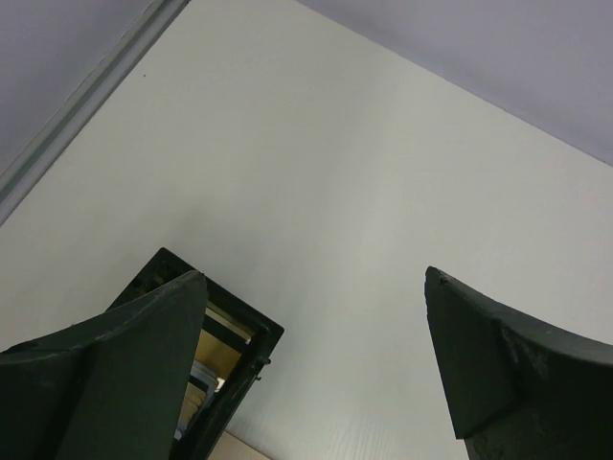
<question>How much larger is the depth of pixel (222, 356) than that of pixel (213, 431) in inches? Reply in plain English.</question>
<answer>Close to 2.8 inches.</answer>
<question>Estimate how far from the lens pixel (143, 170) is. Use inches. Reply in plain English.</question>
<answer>Approximately 15.8 inches.</answer>
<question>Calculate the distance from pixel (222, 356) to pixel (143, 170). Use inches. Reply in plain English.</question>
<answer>roughly 8.5 inches</answer>
